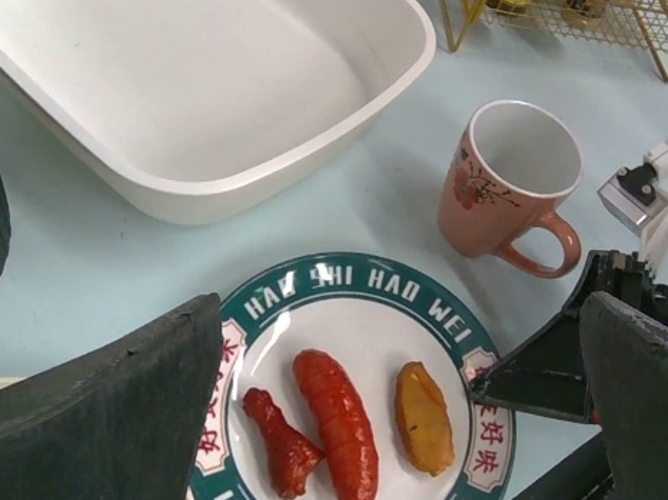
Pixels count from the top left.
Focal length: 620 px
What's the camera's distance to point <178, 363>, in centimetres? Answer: 12.4 cm
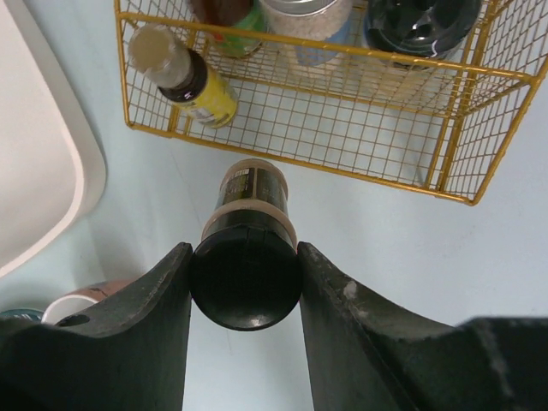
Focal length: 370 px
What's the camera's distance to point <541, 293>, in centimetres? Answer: 35.8 cm
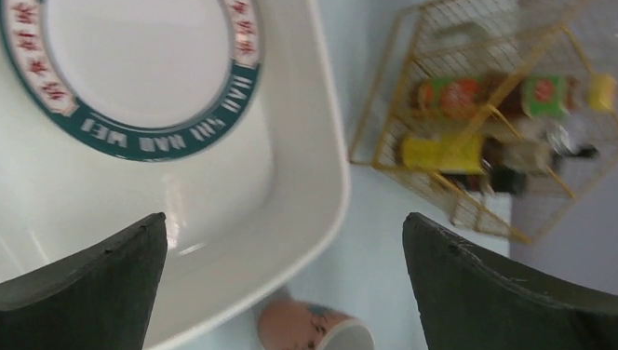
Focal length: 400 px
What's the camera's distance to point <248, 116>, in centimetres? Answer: 38.9 cm
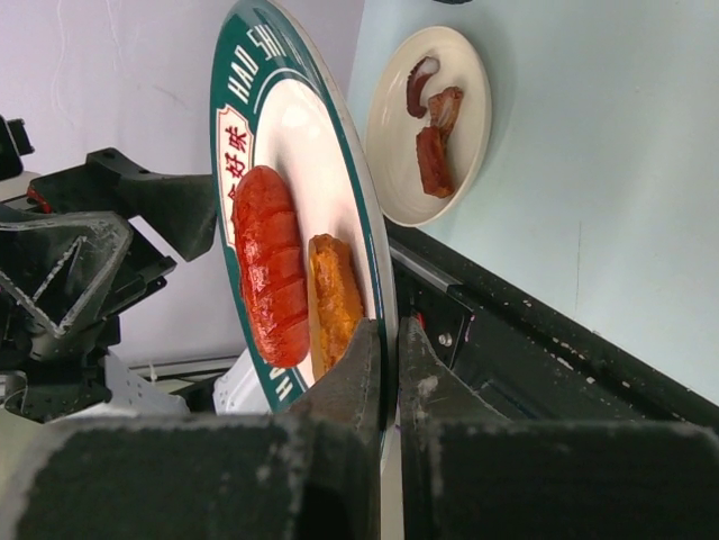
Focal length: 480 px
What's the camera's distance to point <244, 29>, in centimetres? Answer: 19.3 cm
